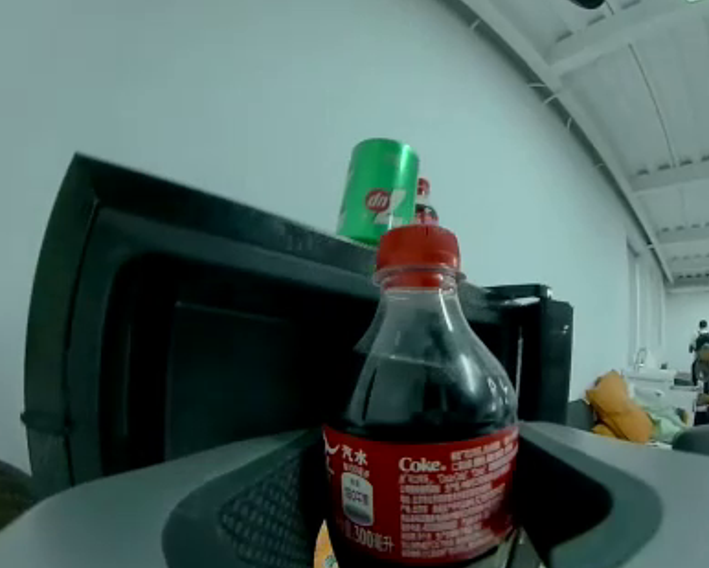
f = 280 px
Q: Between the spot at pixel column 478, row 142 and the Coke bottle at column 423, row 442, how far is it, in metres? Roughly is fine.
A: 1.32 metres
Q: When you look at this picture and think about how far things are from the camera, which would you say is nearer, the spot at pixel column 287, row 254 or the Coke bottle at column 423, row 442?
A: the Coke bottle at column 423, row 442
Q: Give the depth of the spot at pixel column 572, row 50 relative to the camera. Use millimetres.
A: 1033 millimetres
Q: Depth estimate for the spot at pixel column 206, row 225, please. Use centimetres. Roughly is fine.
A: 12 centimetres
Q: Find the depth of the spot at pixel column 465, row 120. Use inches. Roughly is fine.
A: 41 inches
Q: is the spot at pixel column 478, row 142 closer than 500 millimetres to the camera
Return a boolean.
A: false
